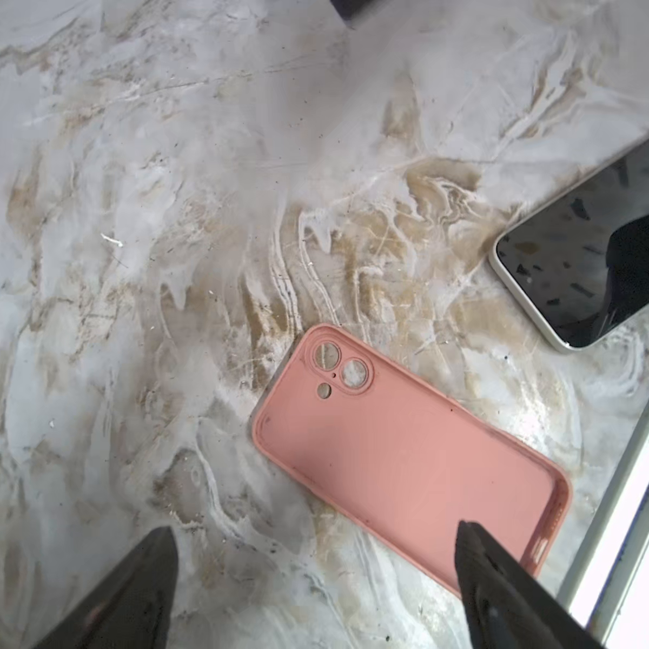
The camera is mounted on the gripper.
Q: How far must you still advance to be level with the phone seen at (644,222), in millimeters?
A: 146 mm
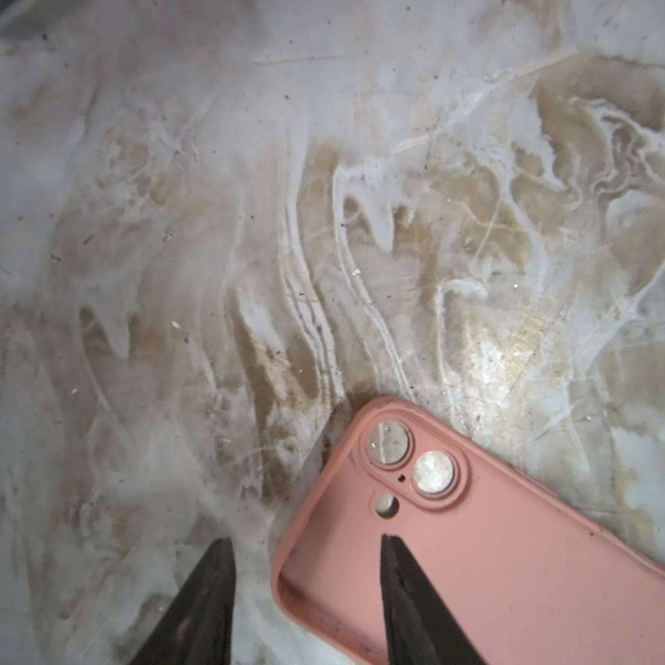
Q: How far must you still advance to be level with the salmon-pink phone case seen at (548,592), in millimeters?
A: 16 mm
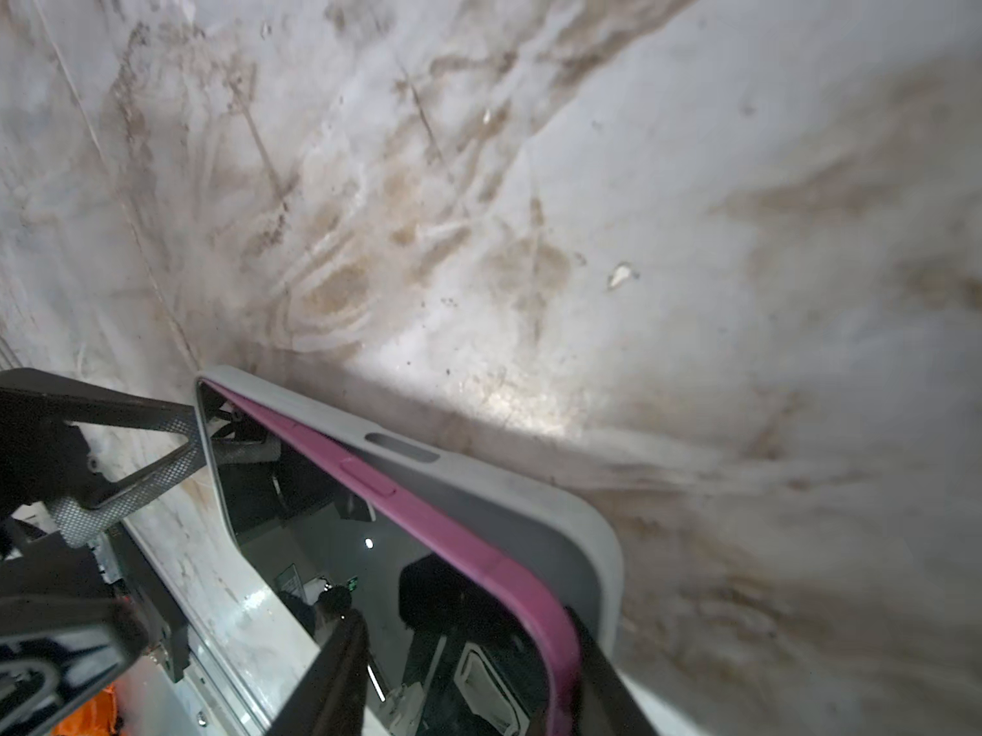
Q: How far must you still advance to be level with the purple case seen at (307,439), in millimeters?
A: 29 mm
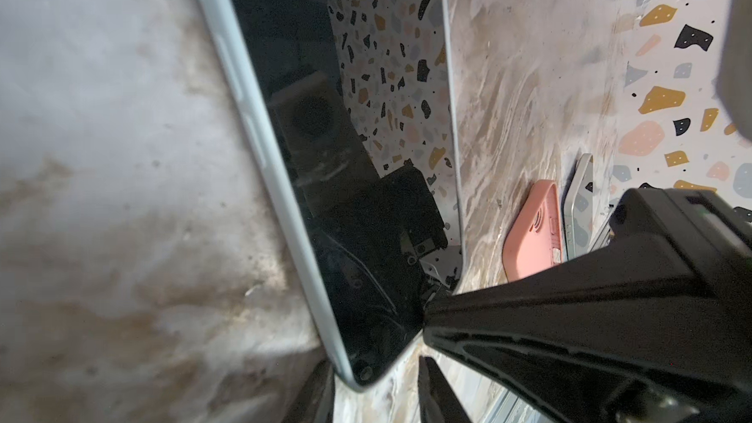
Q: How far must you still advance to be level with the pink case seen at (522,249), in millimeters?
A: 103 mm
